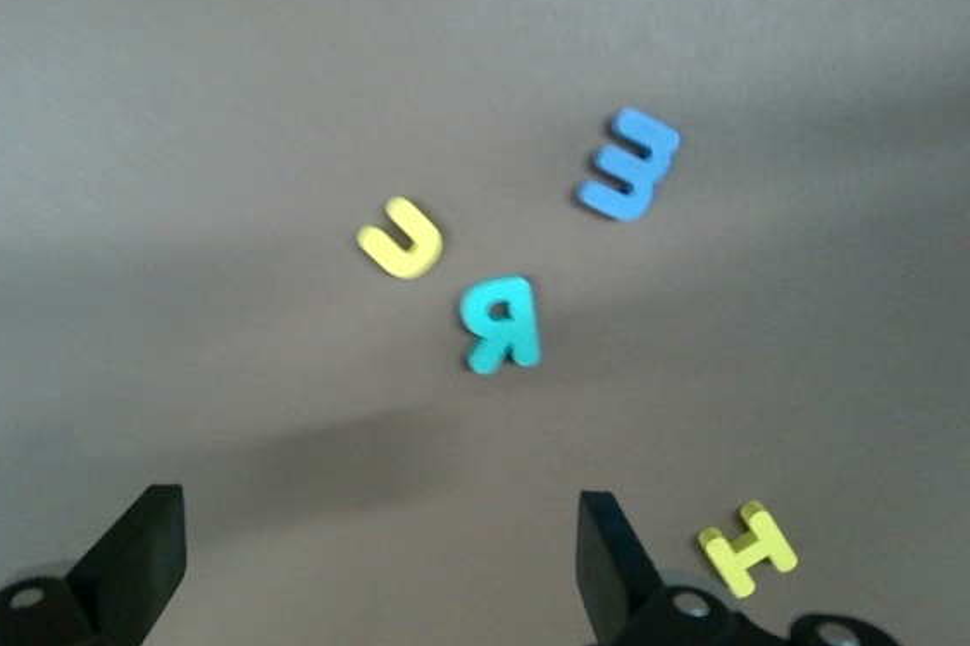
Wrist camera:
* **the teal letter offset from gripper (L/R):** 1.6 inches right.
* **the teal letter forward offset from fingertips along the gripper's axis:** 3.4 inches.
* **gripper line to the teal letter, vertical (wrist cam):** 1.2 inches up.
